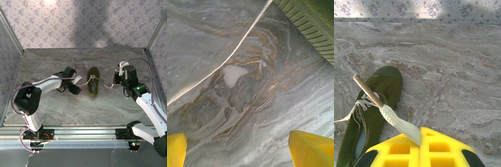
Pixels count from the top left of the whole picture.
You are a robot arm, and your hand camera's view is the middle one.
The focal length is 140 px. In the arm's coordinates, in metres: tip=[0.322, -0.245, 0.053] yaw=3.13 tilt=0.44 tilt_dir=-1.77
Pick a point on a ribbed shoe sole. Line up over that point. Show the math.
Ribbed shoe sole: at (318, 32)
Spot straight below the gripper: (232, 125)
Gap right in the image ≈ 0.059 m
Gap up in the image ≈ 0.073 m
Image right, in the arm's axes = (cos(yaw), sin(yaw)) = (cos(3.13), sin(3.13)) = (-1.000, 0.012)
Image up, in the arm's axes = (-sin(yaw), cos(yaw)) = (-0.012, -1.000)
Move = gap right × image right + gap up × image up = 0.059 × (-1.000, 0.012) + 0.073 × (-0.012, -1.000) = (-0.060, -0.072) m
New position = tip + move = (0.322, -0.245) + (-0.060, -0.072) = (0.262, -0.317) m
Length of the move = √((-0.060)² + (-0.072)²) = 0.094 m
Lined up to begin with (within 0.02 m)? 0.094 ≥ 0.02, so no
